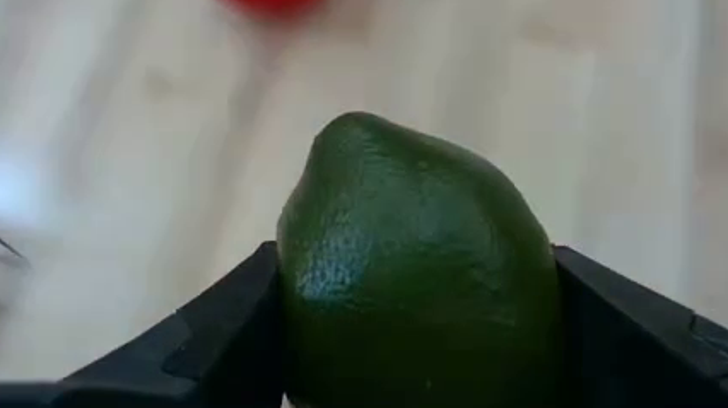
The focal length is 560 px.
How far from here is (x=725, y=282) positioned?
24.6 centimetres

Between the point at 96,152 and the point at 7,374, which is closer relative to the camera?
the point at 7,374

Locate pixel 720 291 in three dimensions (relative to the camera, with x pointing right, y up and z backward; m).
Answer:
(0.158, -0.039, -0.245)

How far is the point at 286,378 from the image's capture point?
93 mm

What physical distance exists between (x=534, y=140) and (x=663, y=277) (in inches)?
3.46

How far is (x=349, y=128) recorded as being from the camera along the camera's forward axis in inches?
3.92

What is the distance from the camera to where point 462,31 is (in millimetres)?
311

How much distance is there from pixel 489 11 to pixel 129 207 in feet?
0.773

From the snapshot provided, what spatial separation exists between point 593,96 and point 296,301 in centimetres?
24.6

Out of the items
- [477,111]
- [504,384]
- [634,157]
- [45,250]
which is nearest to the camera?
[504,384]

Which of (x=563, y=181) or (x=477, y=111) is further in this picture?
(x=477, y=111)

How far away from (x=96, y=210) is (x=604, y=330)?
1.005 ft

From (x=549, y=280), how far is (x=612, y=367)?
0.016m

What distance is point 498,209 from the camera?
87 millimetres

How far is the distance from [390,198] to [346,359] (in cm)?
2.5

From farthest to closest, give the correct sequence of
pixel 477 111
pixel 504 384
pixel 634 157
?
pixel 477 111
pixel 634 157
pixel 504 384

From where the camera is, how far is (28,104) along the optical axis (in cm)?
35.6

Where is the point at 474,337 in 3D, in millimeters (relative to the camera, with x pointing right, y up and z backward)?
(16, -19, -80)

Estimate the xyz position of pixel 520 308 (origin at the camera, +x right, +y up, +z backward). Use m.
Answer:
(0.023, -0.015, -0.082)

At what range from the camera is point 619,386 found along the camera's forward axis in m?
0.076

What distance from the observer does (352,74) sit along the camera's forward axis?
316 millimetres

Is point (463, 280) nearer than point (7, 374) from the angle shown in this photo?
Yes

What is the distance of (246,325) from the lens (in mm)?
75
